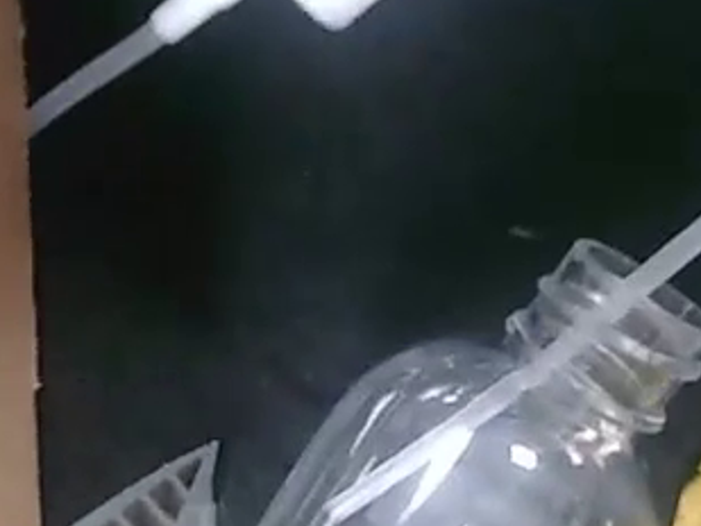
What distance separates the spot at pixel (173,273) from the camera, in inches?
6.0 inches.

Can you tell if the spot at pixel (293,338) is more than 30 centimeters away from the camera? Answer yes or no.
No.

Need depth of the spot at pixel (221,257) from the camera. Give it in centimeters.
15.1 centimeters.

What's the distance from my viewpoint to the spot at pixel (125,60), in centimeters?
14.8 centimeters.

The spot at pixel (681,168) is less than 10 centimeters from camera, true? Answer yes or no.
No.

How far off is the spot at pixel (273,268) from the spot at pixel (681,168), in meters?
0.057 meters.

